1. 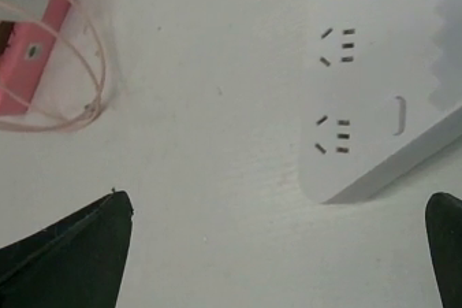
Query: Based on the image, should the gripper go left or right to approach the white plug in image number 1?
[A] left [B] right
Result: B
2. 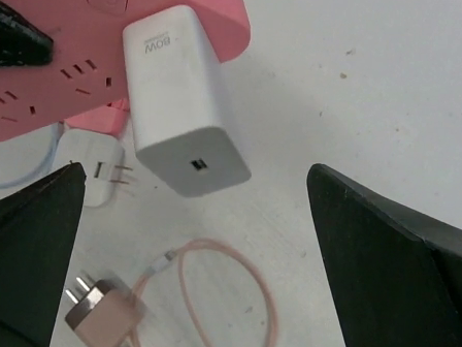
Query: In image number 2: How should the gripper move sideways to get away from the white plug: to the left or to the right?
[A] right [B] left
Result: A
